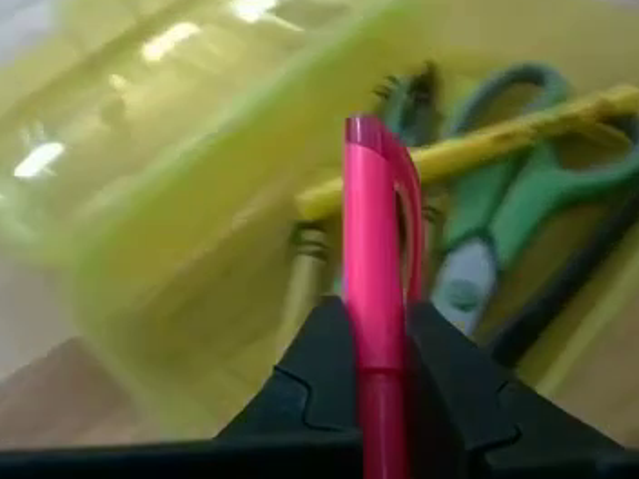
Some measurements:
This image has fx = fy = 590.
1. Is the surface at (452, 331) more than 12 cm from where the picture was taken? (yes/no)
No.
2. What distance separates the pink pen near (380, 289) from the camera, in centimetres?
10.0
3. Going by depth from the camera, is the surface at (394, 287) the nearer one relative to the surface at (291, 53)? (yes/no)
Yes.
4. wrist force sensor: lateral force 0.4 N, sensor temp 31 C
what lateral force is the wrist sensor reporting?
0.4 N
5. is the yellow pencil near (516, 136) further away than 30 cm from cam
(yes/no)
No.
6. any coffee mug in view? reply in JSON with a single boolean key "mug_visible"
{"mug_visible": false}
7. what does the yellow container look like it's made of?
It looks like shiny, translucent plastic.
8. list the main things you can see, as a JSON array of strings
["pink pen", "black gripper fingers", "green-handled scissors", "yellow crayon-like stick", "other crayons", "yellow container"]
